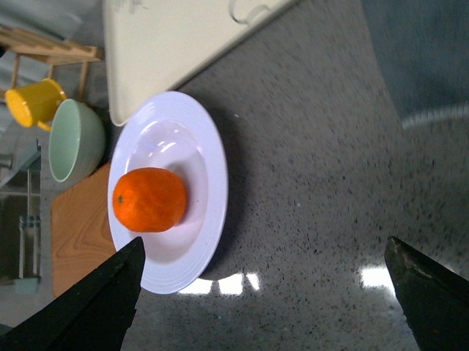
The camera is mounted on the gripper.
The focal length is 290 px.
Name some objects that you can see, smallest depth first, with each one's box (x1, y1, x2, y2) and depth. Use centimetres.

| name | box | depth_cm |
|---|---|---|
| gray cloth | [363, 0, 469, 119] | 15.4 |
| orange fruit | [112, 167, 187, 233] | 26.4 |
| white plate | [108, 91, 228, 294] | 32.0 |
| white plastic cutting board | [103, 0, 295, 126] | 35.5 |
| wooden dish rack | [0, 26, 104, 102] | 46.8 |
| yellow mug | [5, 78, 67, 131] | 47.0 |
| light green bowl | [48, 99, 106, 182] | 47.9 |
| brown wooden cutting board | [51, 163, 116, 297] | 49.8 |

